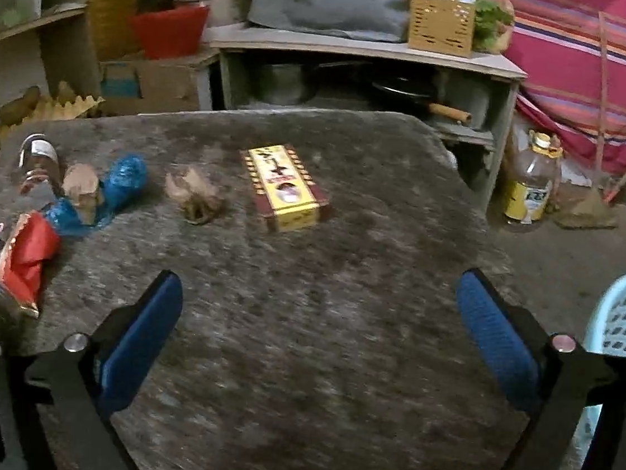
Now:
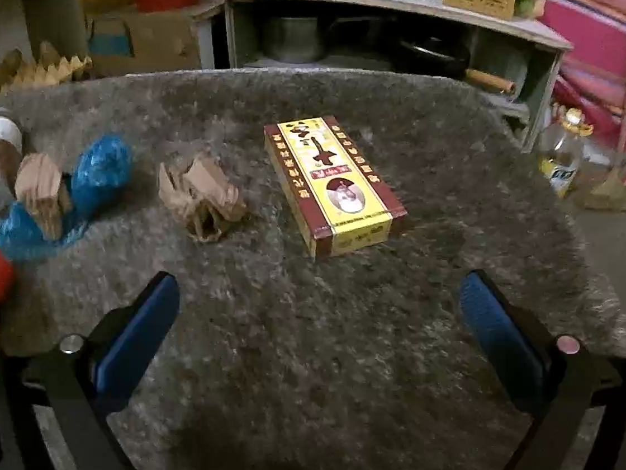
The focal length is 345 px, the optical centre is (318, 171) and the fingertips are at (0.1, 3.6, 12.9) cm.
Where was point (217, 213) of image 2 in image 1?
[204, 204]
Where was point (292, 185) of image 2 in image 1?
[254, 187]
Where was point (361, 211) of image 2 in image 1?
[297, 201]
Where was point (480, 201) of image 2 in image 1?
[393, 199]
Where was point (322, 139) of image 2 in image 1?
[279, 159]
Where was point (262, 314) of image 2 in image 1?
[228, 264]
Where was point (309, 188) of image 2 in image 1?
[264, 189]
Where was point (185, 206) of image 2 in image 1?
[183, 196]
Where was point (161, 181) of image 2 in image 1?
[168, 183]
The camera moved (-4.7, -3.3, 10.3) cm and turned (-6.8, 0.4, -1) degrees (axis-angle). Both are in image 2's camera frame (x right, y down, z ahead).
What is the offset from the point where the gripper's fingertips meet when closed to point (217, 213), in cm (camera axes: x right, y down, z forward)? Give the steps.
In image 1: (204, 204)
Lens distortion: small
With the camera's turn undone = (204, 204) rotated by (6.8, -0.4, 1) degrees = (202, 161)
Shift in y = 161 − 213 = -52 px
Pixels from centre = 161 − 171 = -10 px
Depth = (focal length × move down − pixels from centre × move ahead) / shift = (345 × (-3.3) − (-10) × 10.3) / (-52) = (-1138.5 − (-103)) / (-52) = -1035.5 / (-52) = 19.9 cm
Right of the camera ≈ -6.0 cm
Down from the camera ≈ 2.5 cm
From the fingertips = (right, down, depth) − fingertips = (-6.0, 2.5, 19.9) − (0.1, 3.6, 12.9) = (-6.1, -1.1, 7.0) cm
Would the fingertips close on that exact spot? no
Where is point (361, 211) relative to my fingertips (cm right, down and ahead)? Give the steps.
In image 1: (297, 201)
Lens distortion: small
With the camera's turn undone = (297, 201) rotated by (6.8, -0.4, 1) degrees = (294, 160)
Shift in x = 294 − 361 = -67 px
Pixels from centre = 294 − 318 = -24 px
Depth = (focal length × move right − pixels from centre × move ahead) / shift = (345 × (-4.7) − (-24) × 10.3) / (-67) = (-1621.5 − (-247.2)) / (-67) = -1374.3 / (-67) = 20.5 cm
Right of the camera = (x − centre x) × depth / focal length = (361 − 318) × 20.5 / 345 = 2.6 cm
Down from the camera = (y − centre y) × depth / focal length = (211 − 171) × 20.5 / 345 = 2.4 cm
From the fingertips = (right, down, depth) − fingertips = (2.6, 2.4, 20.5) − (0.1, 3.6, 12.9) = (2.5, -1.2, 7.6) cm
Would the fingertips close on that exact spot? no
